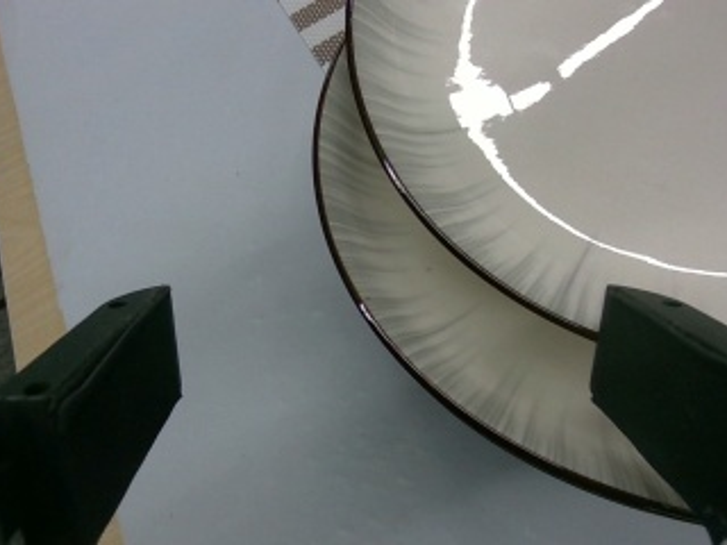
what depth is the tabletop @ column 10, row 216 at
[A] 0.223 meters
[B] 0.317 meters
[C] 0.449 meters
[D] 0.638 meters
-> A
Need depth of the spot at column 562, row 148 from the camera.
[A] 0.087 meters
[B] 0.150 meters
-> B
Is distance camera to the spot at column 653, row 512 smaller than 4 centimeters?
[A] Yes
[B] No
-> B
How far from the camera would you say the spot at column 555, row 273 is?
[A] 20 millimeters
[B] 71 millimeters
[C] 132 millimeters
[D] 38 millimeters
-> C
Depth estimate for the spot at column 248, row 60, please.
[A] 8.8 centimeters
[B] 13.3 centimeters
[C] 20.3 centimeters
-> C
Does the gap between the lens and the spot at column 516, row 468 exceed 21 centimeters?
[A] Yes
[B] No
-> B
